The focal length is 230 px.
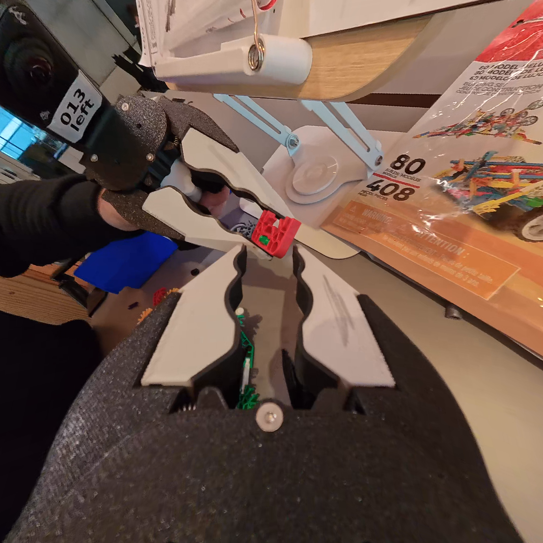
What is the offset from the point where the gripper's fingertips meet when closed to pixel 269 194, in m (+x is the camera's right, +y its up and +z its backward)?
(-0.002, 0.040, -0.009)

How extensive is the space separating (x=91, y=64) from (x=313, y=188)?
7019 millimetres

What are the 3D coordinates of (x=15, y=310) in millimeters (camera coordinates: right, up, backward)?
(-721, -109, -641)

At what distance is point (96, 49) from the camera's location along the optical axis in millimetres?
4584

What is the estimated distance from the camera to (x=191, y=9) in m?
0.156

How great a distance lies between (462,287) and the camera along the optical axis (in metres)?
0.160

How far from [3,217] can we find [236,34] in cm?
34.3

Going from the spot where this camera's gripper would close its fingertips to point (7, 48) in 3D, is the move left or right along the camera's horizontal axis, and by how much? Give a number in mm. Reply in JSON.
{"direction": "left", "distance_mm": 113}

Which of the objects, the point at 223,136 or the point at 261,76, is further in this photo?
the point at 223,136

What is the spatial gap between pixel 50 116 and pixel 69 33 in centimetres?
714.0

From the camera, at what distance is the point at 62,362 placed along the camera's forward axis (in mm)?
333

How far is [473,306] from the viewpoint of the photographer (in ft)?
0.504

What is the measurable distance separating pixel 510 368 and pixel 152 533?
0.207 metres

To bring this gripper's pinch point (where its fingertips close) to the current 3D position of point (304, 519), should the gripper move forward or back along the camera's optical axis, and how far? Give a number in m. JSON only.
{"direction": "back", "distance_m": 0.114}

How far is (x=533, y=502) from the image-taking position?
123 mm

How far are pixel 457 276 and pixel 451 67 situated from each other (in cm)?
27.8

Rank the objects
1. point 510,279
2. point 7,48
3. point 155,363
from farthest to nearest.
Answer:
point 510,279
point 7,48
point 155,363

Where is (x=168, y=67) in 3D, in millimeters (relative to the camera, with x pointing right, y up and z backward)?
(-88, 176, -196)

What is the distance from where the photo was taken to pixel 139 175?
16.4 centimetres

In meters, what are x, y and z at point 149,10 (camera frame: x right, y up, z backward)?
(-0.133, 0.286, -0.250)

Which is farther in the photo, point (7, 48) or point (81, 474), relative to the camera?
point (7, 48)

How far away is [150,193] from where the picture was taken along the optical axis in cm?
16.8

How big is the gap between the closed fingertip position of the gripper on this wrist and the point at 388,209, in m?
0.138

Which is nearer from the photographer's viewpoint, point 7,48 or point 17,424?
point 7,48

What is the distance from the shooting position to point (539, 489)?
0.123 m

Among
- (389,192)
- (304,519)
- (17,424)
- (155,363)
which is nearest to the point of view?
(304,519)

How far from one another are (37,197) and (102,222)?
0.086 metres
